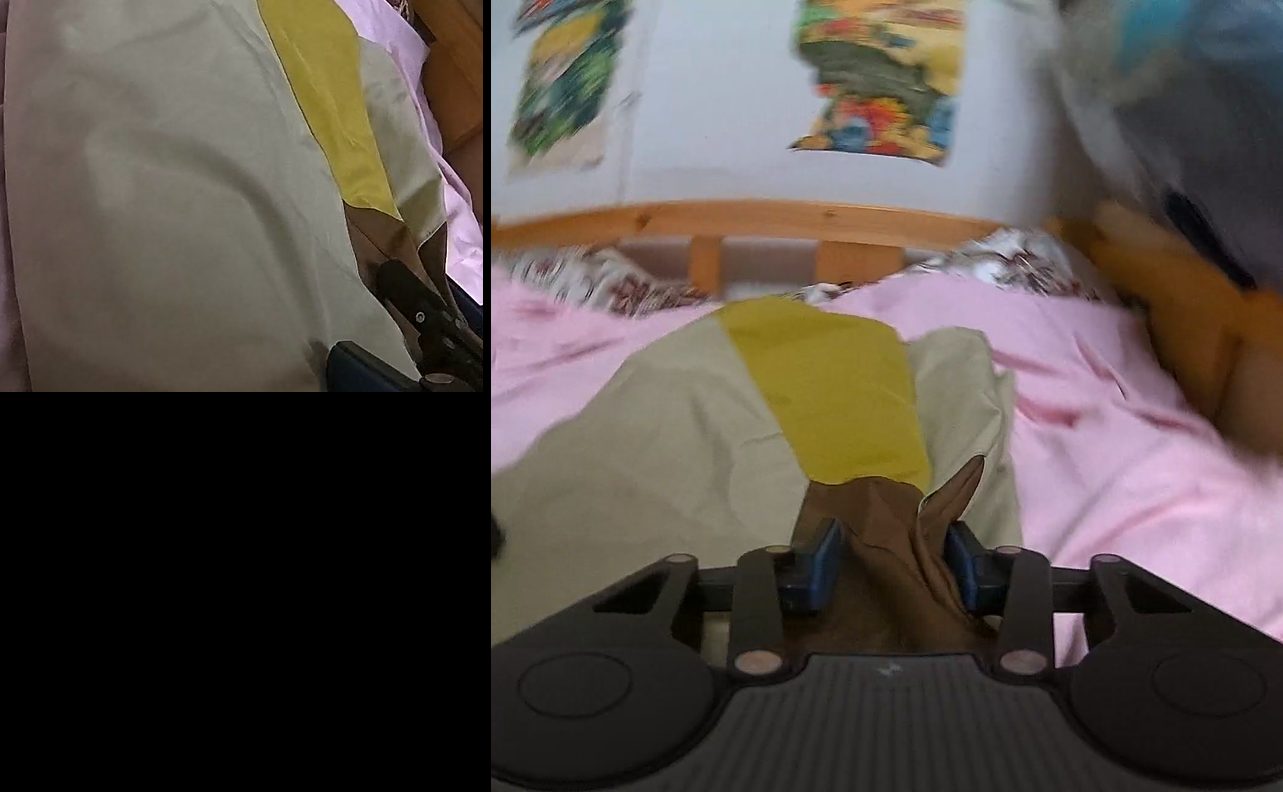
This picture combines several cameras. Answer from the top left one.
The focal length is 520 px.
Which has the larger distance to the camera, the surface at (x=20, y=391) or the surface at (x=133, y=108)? the surface at (x=133, y=108)
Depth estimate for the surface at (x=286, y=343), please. 13.0 centimetres
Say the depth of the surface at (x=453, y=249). 33.3 centimetres
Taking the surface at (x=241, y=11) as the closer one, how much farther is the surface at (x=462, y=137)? 30.4 centimetres
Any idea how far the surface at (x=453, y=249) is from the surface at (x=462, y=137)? 23.1 centimetres
